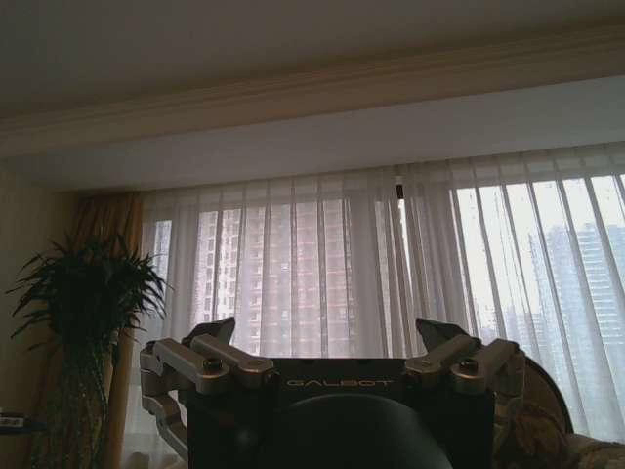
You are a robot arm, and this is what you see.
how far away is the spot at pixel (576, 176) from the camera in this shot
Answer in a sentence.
The distance from the camera to the spot at pixel (576, 176) comes out to 2.54 m.

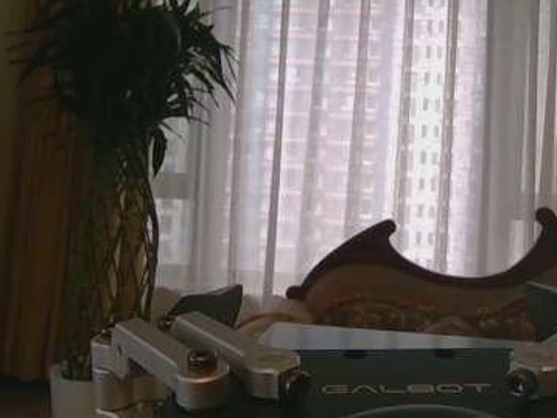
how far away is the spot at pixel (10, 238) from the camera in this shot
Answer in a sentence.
The distance from the camera to the spot at pixel (10, 238) comes out to 2.97 m.

